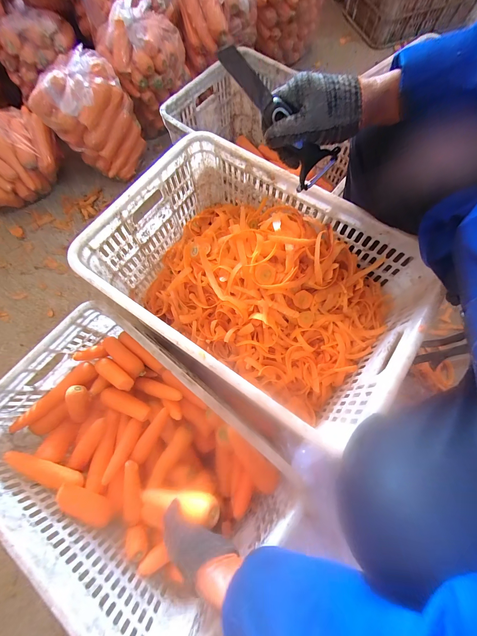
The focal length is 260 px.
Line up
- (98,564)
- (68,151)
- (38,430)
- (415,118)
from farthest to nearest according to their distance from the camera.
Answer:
(68,151) → (38,430) → (98,564) → (415,118)

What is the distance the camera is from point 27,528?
41.4cm

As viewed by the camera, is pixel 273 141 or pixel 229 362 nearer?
pixel 273 141

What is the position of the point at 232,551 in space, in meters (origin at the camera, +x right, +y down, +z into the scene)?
(-0.008, 0.328, 0.360)

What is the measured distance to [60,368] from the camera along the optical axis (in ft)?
1.800

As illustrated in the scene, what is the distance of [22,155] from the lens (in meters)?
0.831

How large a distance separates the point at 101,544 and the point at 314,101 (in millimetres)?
779

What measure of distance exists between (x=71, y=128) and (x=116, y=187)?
204 millimetres

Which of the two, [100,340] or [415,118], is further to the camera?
[100,340]

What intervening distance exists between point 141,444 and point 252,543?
287mm

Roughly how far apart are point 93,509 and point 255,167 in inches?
30.87

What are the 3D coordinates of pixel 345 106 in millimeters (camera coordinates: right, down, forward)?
(121, -239, 290)

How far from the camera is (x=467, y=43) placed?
26.7 cm

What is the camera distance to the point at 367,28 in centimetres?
122.7

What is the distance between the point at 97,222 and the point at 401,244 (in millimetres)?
592

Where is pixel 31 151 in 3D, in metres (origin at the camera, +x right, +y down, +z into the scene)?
(-0.674, -0.542, 0.836)

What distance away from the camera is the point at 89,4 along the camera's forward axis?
3.234 feet

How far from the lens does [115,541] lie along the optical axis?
0.509m

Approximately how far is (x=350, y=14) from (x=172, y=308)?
1.601 meters

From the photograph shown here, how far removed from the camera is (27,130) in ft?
2.794

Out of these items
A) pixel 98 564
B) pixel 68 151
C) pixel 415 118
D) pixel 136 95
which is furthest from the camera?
pixel 68 151

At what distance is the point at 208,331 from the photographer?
2.090ft

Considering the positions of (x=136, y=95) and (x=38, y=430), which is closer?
(x=38, y=430)
